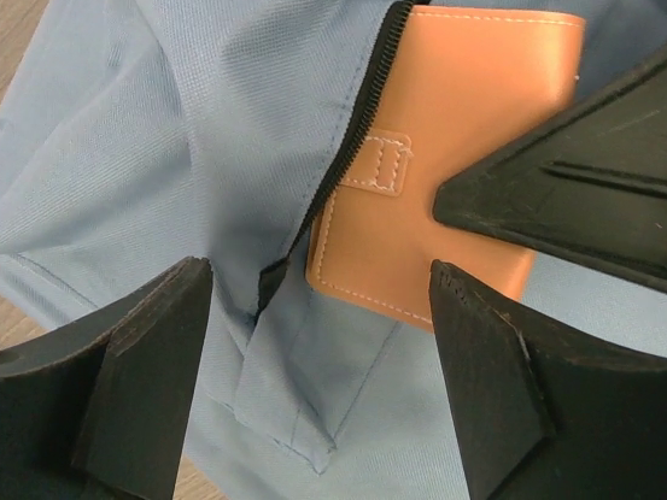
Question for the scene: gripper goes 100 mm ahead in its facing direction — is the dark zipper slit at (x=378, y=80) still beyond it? No
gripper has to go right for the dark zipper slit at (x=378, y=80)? Yes
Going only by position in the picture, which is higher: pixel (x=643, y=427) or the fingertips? The fingertips
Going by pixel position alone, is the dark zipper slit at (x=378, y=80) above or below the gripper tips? Above
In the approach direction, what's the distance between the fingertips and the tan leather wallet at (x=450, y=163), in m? Approximately 0.026 m
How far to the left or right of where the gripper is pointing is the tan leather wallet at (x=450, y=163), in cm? 4.1 cm right
